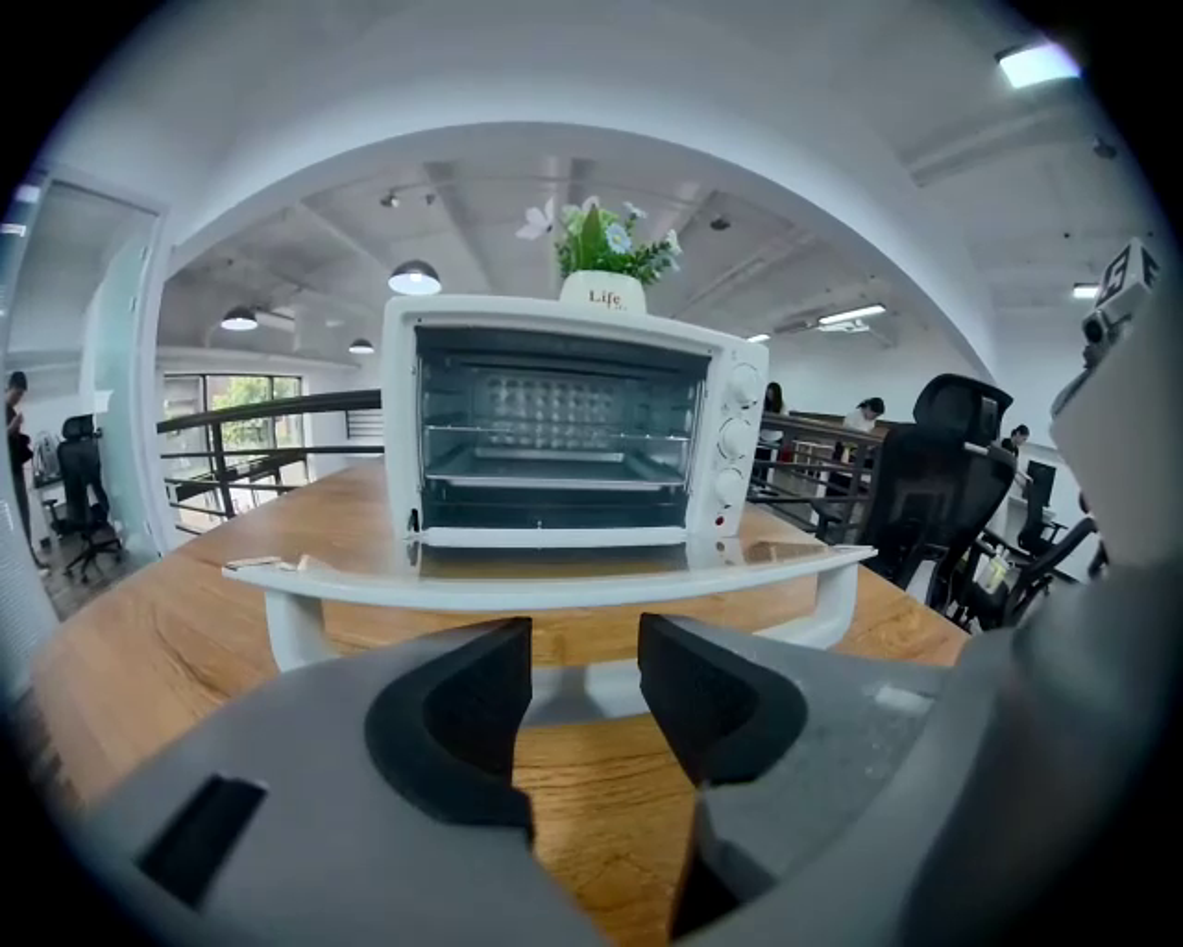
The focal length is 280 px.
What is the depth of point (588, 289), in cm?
31.4
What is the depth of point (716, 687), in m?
0.062
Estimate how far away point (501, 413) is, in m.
0.485
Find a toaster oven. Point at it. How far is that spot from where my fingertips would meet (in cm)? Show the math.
Where the fingertips would meet: pixel (610, 601), depth ≈ 11.0 cm
Toaster oven: pixel (540, 422), depth ≈ 50.3 cm
Forward = object depth - fingertip depth = 50.3 - 11.0 = 39.3 cm
Right of the fingertips ≈ -10.1 cm
Down from the fingertips ≈ -14.7 cm
Straight-line distance = √(forward² + right² + down²) = √(39.3² + (-10.1)² + (-14.7)²) = 43.2 cm
